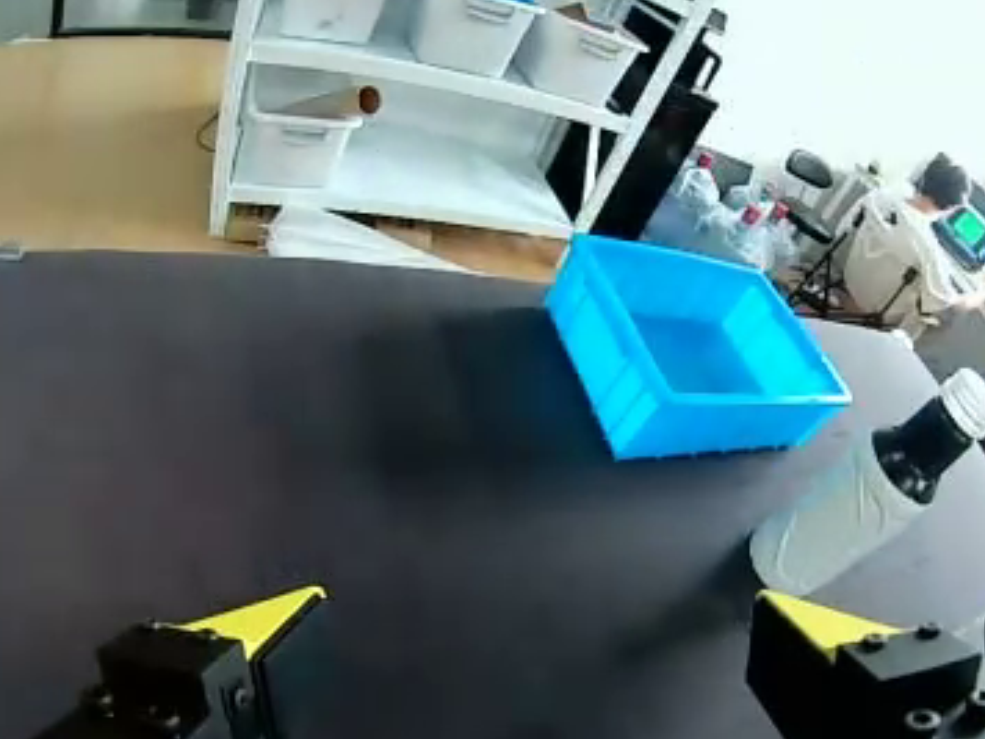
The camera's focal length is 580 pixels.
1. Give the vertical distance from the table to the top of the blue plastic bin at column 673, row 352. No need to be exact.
Roughly 7 centimetres
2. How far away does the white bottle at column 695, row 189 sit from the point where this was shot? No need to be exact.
Roughly 194 centimetres
